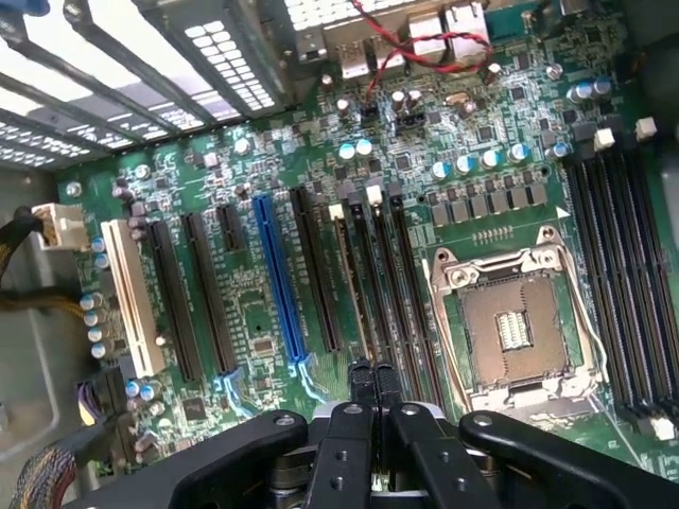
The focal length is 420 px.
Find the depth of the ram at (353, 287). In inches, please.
approximately 9.0 in
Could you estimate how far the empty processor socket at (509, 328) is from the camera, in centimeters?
approximately 22.4 cm
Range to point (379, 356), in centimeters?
approximately 22.8 cm
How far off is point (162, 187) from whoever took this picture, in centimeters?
approximately 23.4 cm
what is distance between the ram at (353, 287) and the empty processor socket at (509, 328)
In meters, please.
approximately 0.087 m
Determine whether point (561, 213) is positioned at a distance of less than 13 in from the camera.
yes
